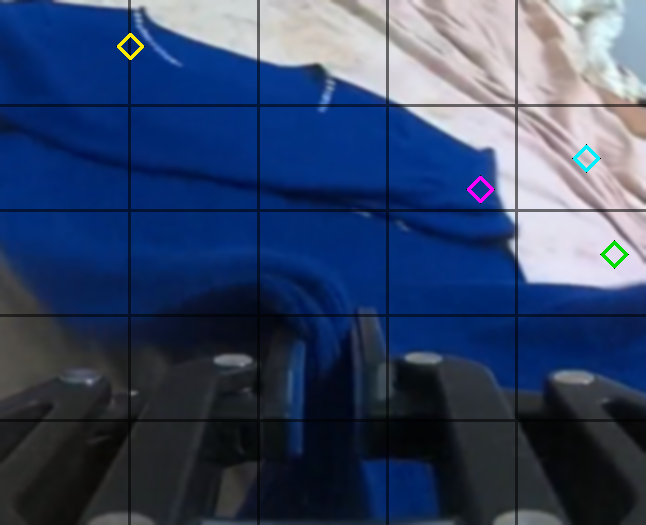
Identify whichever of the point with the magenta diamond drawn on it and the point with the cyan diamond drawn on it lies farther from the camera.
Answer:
the point with the cyan diamond drawn on it
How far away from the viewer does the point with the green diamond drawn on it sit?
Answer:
67.7 cm
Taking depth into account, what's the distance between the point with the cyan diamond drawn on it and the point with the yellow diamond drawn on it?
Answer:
54.6 cm
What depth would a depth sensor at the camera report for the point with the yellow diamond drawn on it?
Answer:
50.1 cm
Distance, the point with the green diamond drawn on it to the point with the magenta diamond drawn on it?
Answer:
19.1 cm
